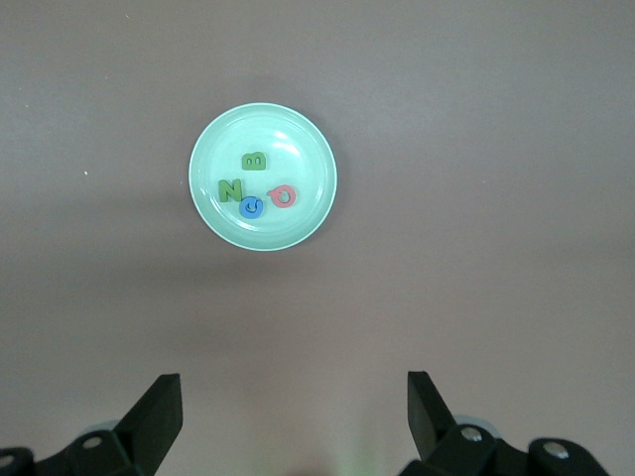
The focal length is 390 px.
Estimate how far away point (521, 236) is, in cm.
57.1
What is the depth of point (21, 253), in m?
0.551
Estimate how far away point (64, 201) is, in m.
0.535
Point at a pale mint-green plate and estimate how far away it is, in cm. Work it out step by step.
Pixel: (263, 173)
Endpoints: (262, 103), (262, 250)
Apparent size = 250 - 103 = 147 px
True size ≈ 19.7 cm
Depth = focal length · true size / apparent size = 390 · 19.7 / 147 = 52.3 cm
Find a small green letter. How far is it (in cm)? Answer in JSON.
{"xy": [228, 190], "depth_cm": 53.3}
